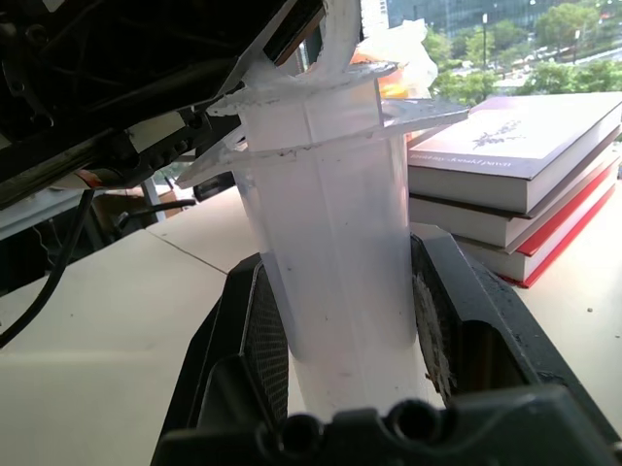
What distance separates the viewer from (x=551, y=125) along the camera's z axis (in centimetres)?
36.3

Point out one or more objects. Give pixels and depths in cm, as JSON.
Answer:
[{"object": "barrel", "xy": [330, 238], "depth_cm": 7.7}, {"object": "stacked books", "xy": [510, 169], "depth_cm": 29.7}]

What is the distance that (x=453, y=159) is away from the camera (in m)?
0.342

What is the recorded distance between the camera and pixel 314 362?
0.304ft

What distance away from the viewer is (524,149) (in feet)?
1.066

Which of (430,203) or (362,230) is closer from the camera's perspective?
(362,230)

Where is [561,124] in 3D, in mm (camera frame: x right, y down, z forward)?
(240, -102, 357)

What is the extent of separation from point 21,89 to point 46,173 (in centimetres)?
1.9

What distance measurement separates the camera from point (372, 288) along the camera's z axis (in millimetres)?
82

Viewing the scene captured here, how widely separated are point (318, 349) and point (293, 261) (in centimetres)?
2.4

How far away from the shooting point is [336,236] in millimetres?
77

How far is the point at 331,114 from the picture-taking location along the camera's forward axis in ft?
0.230

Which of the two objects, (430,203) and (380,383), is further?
(430,203)

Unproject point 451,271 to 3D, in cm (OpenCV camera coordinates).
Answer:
(2.7, 0.7, 7.2)

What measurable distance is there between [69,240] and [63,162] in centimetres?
13.1

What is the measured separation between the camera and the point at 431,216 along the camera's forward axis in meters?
0.355

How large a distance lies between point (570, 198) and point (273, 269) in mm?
364
